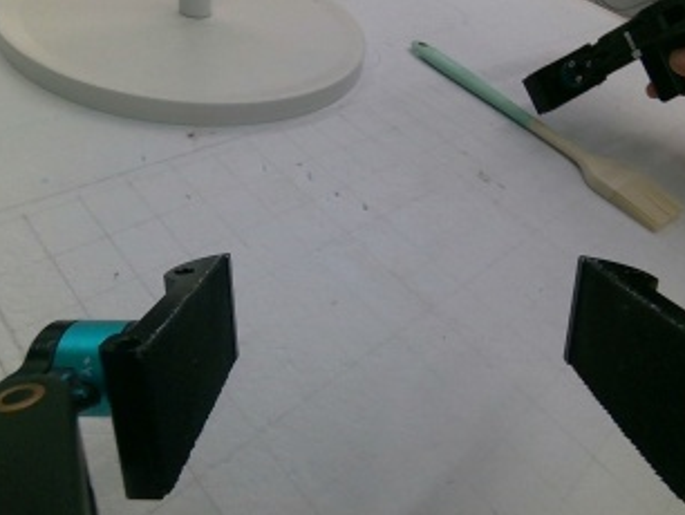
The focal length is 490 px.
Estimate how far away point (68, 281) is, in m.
0.163
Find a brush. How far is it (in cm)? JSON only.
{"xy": [623, 186], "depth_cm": 26.7}
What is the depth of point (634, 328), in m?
0.083
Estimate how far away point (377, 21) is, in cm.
37.1
